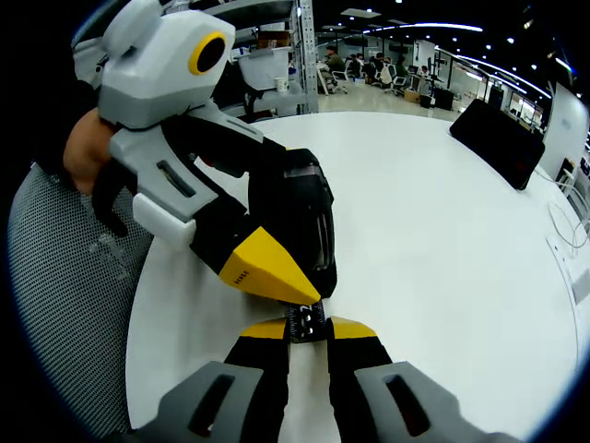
What's the distance from my viewpoint to the spot at (335, 73)?
Answer:
about 329.8 cm
what depth is the spot at (431, 343) at
Answer:
about 9.8 cm
Less than 12 cm from the camera: is that where the spot at (347, 167) is? Return a boolean.
Answer:
false
How far do you reckon the spot at (448, 146) is from the spot at (424, 233)?
Answer:
about 27.3 cm
Distance of the spot at (448, 146) from camera < 50 cm? Return a boolean.
Answer:
true
Give the 3D distance separating the spot at (335, 73) and the spot at (347, 167).
Answer:
about 454.9 cm
Is the spot at (424, 233) farther from the camera than the spot at (453, 199), or is it the other way around?
Answer:
the spot at (453, 199)
What is the distance between the camera and the spot at (333, 63)?
Answer:
about 317.2 cm
